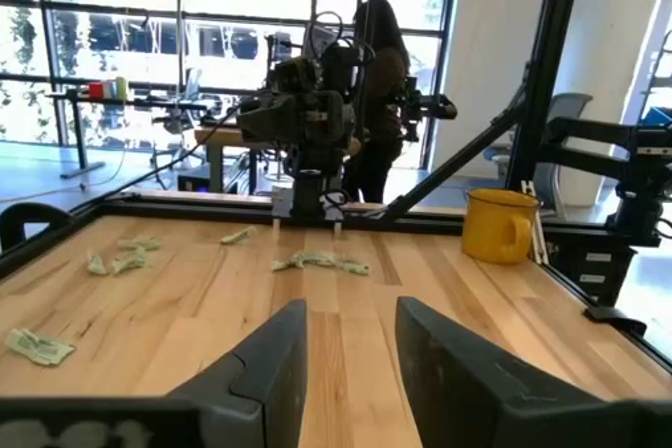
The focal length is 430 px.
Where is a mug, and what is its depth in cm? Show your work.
Position in the image: (499, 223)
Edges: (501, 188), (501, 264)
Size in pixels = 264 − 188 = 76 px
True size ≈ 12.1 cm
Distance = focal length × true size / size in pixels = 430 × 12.1 / 76 = 68.5 cm
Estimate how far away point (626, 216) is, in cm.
78.7
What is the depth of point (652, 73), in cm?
362.1
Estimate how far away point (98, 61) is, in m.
4.01
